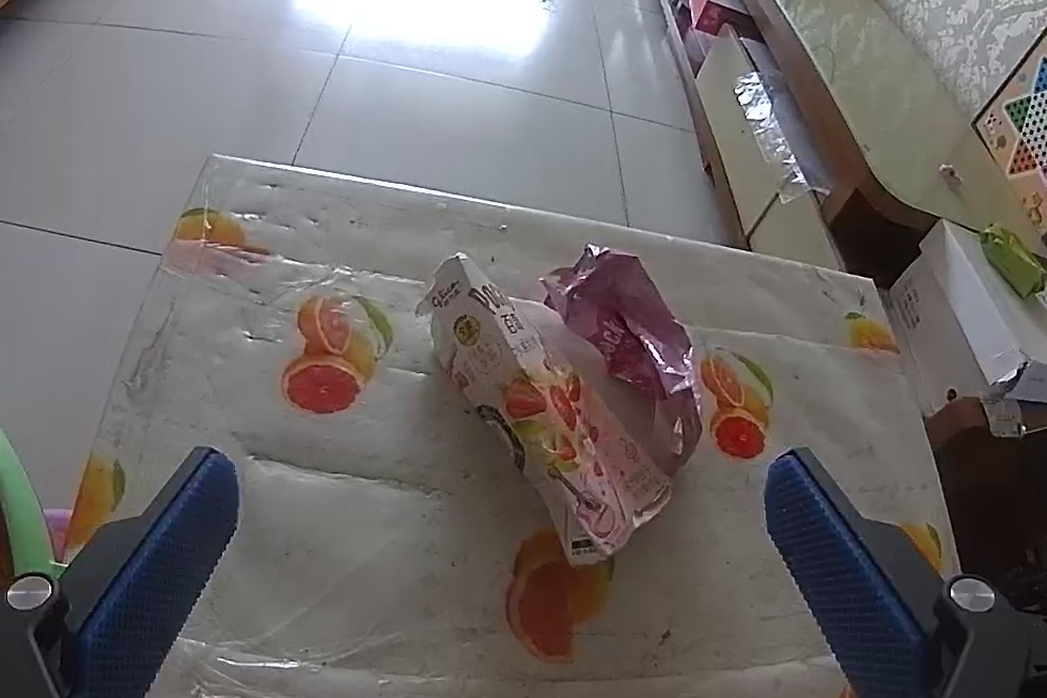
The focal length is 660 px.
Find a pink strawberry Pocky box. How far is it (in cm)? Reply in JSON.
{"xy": [546, 410], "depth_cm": 28.8}
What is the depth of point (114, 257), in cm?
84.2
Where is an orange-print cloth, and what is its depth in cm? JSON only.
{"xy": [396, 624], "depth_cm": 26.3}
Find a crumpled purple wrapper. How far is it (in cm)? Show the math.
Location: (631, 336)
Edges: (608, 375), (679, 324)
Size in pixels = sqrt((679 - 608)^2 + (375 - 324)^2) = 87 px
Physical size ≈ 5.1 cm
Distance from the camera = focal length * physical size / size in pixels = 660 * 5.1 / 87 = 38.7 cm
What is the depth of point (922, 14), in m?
1.141
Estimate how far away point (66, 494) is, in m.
0.621
